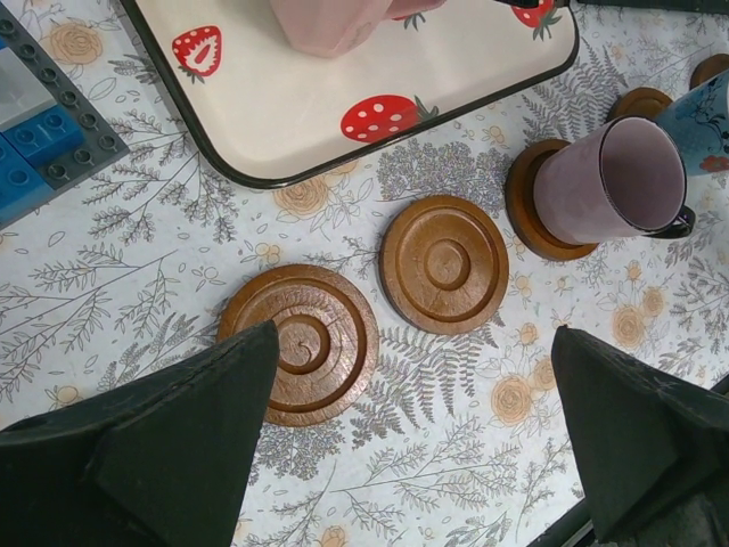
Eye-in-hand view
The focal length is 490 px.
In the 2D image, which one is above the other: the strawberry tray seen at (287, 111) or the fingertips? The strawberry tray seen at (287, 111) appears above the fingertips in the 2D image.
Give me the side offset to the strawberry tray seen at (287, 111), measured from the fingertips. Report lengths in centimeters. Roughly 9.5 centimetres to the left for the strawberry tray.
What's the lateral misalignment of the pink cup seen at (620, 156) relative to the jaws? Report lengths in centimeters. For the pink cup seen at (620, 156): 16.2 centimetres to the right.
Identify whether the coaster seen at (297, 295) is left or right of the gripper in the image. Should be left.
